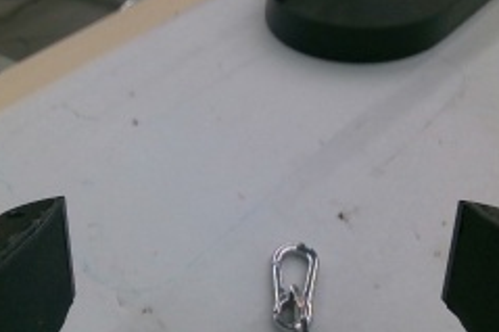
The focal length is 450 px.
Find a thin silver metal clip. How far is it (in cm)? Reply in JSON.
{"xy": [295, 299], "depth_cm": 21.6}
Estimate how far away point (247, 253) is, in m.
0.236
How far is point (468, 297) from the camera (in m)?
0.093
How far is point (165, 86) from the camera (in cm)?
33.7
